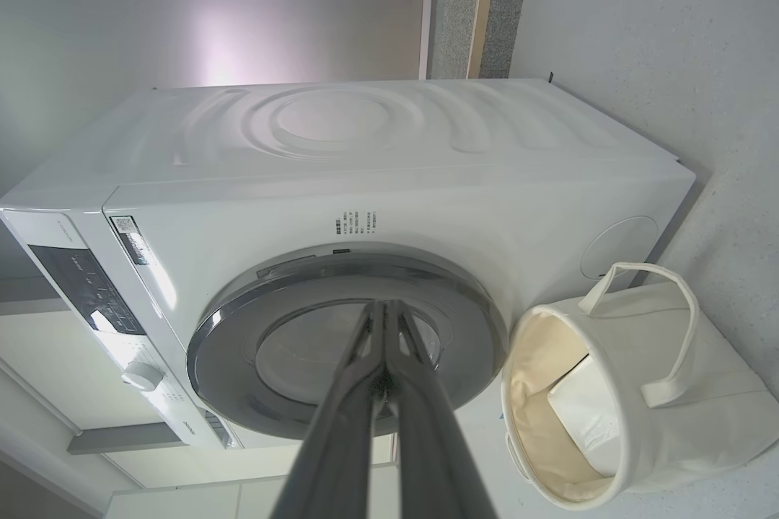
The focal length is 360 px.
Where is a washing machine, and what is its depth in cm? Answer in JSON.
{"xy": [246, 207], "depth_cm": 38.2}
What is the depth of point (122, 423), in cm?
168.4
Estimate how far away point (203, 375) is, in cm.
50.6
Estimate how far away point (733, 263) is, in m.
0.436
